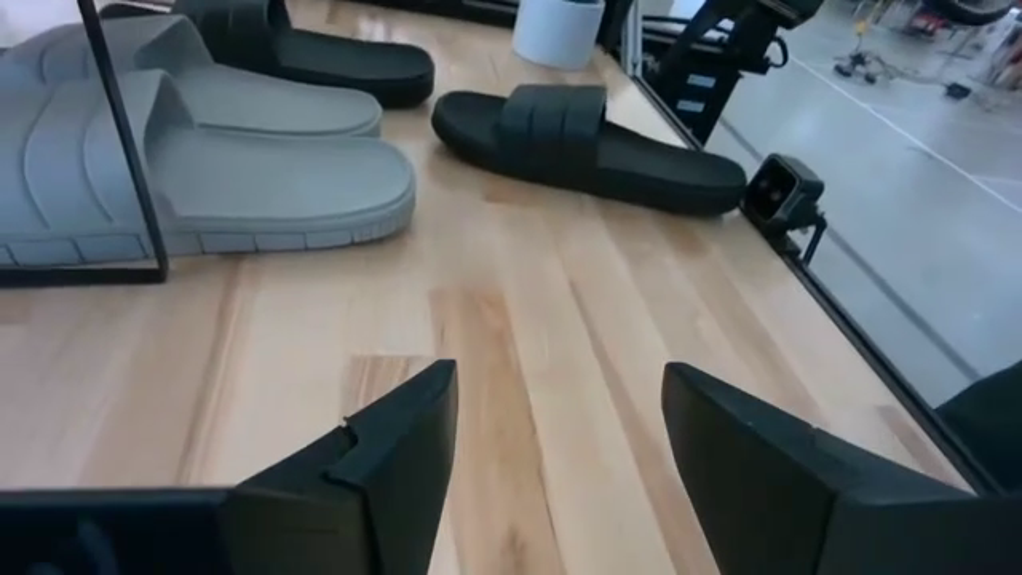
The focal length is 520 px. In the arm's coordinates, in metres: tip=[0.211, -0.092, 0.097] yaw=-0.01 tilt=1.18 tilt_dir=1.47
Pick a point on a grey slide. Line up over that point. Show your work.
Grey slide: at (257, 192)
Spot straight below the gripper: (481, 563)
Offset right in the image ≈ -0.137 m
Offset up in the image ≈ 0.179 m
Image right, in the arm's axes = (cos(yaw), sin(yaw)) = (cos(-0.01), sin(-0.01)) = (1.000, -0.010)
Image up, in the arm's axes = (-sin(yaw), cos(yaw)) = (0.010, 1.000)
Move = offset right · image right + offset up · image up = -0.137 · (1.000, -0.010) + 0.179 · (0.010, 1.000) = (-0.135, 0.180) m
New position = tip + move = (0.211, -0.092) + (-0.135, 0.180) = (0.076, 0.088) m
Distance to move = √((-0.135)² + 0.180²) = 0.225 m
Already lined up (within 0.02 m)? 0.225 ≥ 0.02, so no
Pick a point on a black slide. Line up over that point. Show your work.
Black slide: at (537, 136)
Spot straight below the gripper: (481, 563)
Offset right in the image ≈ 0.020 m
Offset up in the image ≈ 0.269 m
Image right, in the arm's axes = (cos(yaw), sin(yaw)) = (cos(-0.01), sin(-0.01)) = (1.000, -0.010)
Image up, in the arm's axes = (-sin(yaw), cos(yaw)) = (0.010, 1.000)
Move = offset right · image right + offset up · image up = 0.020 · (1.000, -0.010) + 0.269 · (0.010, 1.000) = (0.023, 0.269) m
New position = tip + move = (0.211, -0.092) + (0.023, 0.269) = (0.234, 0.177) m
Distance to move = √(0.023² + 0.269²) = 0.270 m
Already lined up (within 0.02 m)? 0.270 ≥ 0.02, so no
